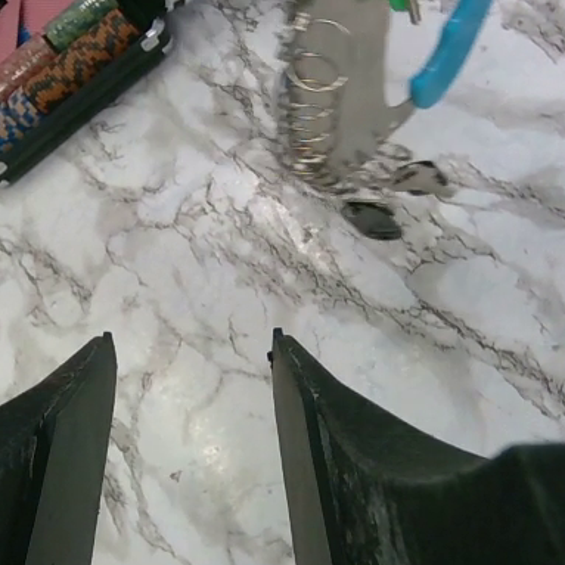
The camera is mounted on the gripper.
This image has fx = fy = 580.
In the gripper's forward direction, the gap from the tips to the bright blue segment at <430, 84> measures 0.147 m.
The side of the gripper that the bright blue segment at <430, 84> is on is the right.
